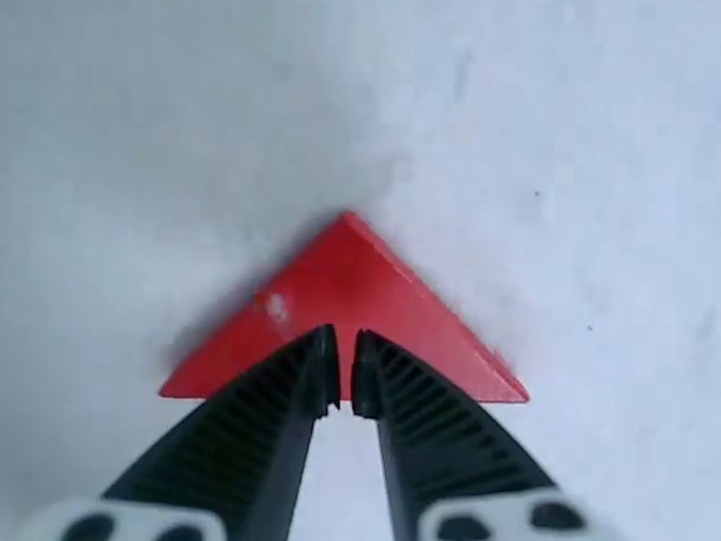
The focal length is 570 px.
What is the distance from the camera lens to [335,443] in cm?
16.9

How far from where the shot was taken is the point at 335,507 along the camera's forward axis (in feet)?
0.58

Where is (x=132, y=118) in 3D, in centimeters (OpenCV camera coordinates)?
(-5.6, -3.7, 13.8)

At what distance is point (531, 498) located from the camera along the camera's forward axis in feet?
0.26

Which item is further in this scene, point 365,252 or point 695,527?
point 695,527

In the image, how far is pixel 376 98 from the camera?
0.460 feet

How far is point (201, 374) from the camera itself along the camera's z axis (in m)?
0.15

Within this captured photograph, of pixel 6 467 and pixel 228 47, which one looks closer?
pixel 228 47

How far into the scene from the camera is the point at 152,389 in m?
0.16

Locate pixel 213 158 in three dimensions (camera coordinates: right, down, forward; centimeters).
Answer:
(-3.7, -2.8, 14.2)

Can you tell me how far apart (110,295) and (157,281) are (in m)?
0.01

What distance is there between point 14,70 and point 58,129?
16 millimetres

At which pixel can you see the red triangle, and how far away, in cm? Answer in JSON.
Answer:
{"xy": [347, 291], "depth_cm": 14.6}

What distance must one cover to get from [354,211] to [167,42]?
0.06m

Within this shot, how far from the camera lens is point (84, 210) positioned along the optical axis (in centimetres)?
14.5

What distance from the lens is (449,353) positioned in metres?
0.15

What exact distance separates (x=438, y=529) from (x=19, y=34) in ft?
0.45

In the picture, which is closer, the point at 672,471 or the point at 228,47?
the point at 228,47
